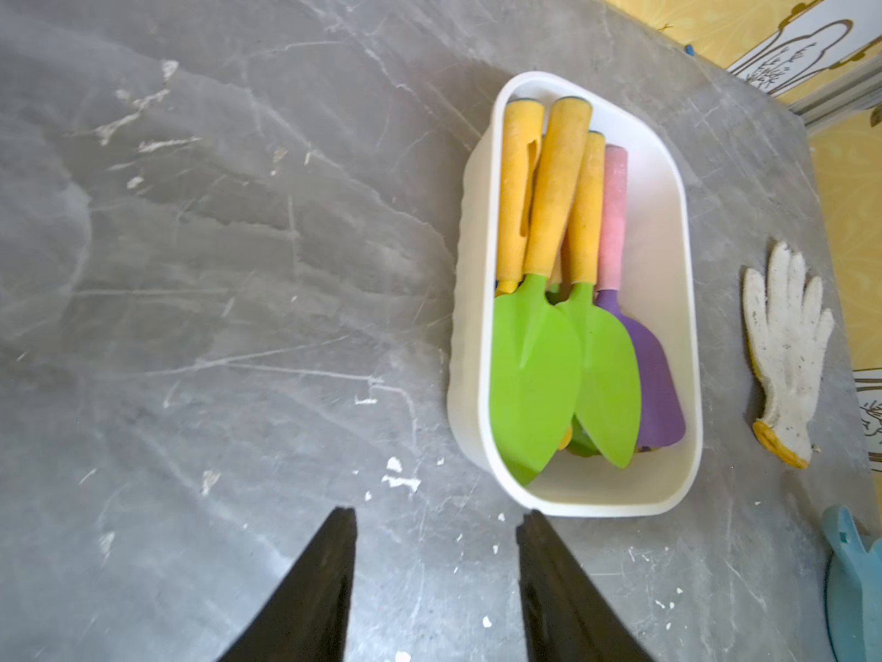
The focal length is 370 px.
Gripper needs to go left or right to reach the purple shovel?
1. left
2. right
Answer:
2
